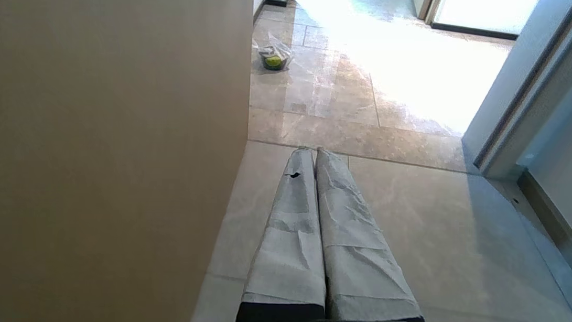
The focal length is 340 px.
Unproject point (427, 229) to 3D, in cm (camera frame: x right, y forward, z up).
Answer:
(45.2, 109.0, -22.0)

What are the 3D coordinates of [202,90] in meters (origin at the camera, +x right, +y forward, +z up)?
(-0.153, 0.624, 0.127)

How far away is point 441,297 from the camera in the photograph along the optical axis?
90.5 centimetres

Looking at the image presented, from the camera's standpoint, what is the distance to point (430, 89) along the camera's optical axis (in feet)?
6.187

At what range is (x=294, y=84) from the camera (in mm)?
1757

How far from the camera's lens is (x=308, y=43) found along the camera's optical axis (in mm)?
2207

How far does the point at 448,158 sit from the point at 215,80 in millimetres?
1080

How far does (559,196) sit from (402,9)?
241.6 centimetres

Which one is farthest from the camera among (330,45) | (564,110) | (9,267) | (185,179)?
(330,45)

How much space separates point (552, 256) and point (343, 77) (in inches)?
48.00

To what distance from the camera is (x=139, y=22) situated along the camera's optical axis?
1.174 ft

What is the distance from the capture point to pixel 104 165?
324 millimetres

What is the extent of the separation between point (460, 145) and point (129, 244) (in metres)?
1.453

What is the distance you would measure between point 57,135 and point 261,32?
2.168 metres

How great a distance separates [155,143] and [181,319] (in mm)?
429

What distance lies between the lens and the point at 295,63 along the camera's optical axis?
195.1 cm

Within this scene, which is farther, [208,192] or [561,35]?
[561,35]

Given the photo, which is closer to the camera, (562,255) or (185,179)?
(185,179)

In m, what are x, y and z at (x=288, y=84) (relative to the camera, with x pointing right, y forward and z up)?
(0.011, 1.751, 0.386)

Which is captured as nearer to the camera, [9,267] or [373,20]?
[9,267]

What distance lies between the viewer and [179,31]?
47.4cm

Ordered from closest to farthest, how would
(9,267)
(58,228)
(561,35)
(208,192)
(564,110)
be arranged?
(9,267) → (58,228) → (208,192) → (561,35) → (564,110)

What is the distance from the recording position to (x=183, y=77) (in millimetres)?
517
